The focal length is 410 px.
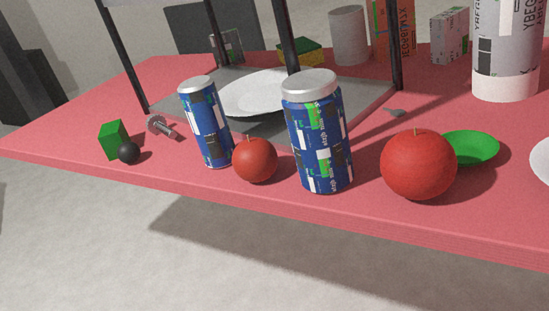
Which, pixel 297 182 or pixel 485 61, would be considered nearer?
pixel 297 182

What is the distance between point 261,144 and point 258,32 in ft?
5.589

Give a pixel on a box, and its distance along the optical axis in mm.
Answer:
[230, 48], 1018 mm

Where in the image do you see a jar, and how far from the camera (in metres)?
(318, 129), 0.454 metres

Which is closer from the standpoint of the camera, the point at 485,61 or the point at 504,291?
the point at 485,61

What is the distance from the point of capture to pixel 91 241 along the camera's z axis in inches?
65.87

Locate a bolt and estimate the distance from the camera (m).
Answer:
(158,126), 0.752 m

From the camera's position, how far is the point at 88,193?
6.648ft

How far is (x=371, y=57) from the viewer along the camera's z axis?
0.864 metres

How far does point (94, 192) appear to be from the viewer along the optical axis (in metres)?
2.018

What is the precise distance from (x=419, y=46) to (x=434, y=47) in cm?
11.4

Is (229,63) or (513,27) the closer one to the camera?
(513,27)

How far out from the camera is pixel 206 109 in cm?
56.6

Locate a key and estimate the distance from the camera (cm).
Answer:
(395,112), 63.5 cm

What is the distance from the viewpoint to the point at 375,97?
2.201 ft

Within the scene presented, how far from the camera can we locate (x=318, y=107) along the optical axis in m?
0.440

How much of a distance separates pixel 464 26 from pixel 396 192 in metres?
0.450

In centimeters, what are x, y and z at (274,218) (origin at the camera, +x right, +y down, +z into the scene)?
(-0.1, 23.4, 153.1)

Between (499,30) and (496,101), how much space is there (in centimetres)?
10.5

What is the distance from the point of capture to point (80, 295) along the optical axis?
1422 millimetres

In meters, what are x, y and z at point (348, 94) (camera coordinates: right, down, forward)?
(0.128, -0.106, 0.705)
